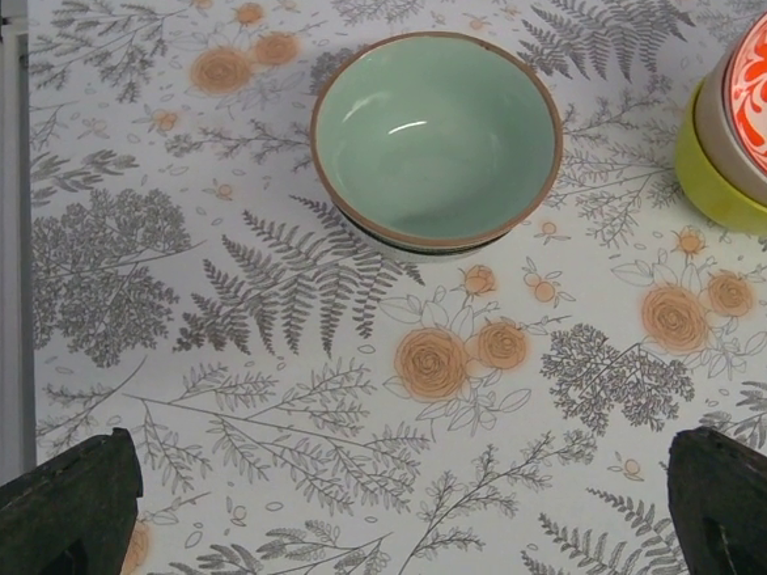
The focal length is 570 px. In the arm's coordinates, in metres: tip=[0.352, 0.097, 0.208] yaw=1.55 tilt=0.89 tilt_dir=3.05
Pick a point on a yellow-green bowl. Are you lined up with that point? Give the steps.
Yellow-green bowl: pixel (725, 194)
Going straight down, the gripper lands at: (368, 507)
Offset right in the picture ≈ 0.194 m
Offset up in the picture ≈ 0.157 m
Picture right, in the arm's axes = (cos(yaw), sin(yaw)) = (cos(1.55), sin(1.55)) = (0.021, 1.000)
Picture up, in the arm's axes = (-sin(yaw), cos(yaw)) = (-1.000, 0.021)
Move = offset right × picture right + offset up × picture up = 0.194 × (0.021, 1.000) + 0.157 × (-1.000, 0.021) = (-0.153, 0.197) m
Goal = tip + move = (0.352, 0.097) + (-0.153, 0.197) = (0.199, 0.294) m
Length of the move = √((-0.153)² + 0.197²) = 0.249 m
Lined up (within 0.02 m)? 0.249 ≥ 0.02, so no
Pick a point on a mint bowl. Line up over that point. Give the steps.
Mint bowl: pixel (436, 136)
Going straight down, the gripper lands at: (368, 507)
Offset right in the picture ≈ 0.033 m
Offset up in the picture ≈ 0.186 m
Picture right, in the arm's axes = (cos(yaw), sin(yaw)) = (cos(1.55), sin(1.55)) = (0.021, 1.000)
Picture up, in the arm's axes = (-sin(yaw), cos(yaw)) = (-1.000, 0.021)
Move = offset right × picture right + offset up × picture up = 0.033 × (0.021, 1.000) + 0.186 × (-1.000, 0.021) = (-0.185, 0.037) m
Goal = tip + move = (0.352, 0.097) + (-0.185, 0.037) = (0.167, 0.134) m
Length of the move = √((-0.185)² + 0.037²) = 0.189 m
Lined up before moving (within 0.02 m)? 0.189 ≥ 0.02, so no
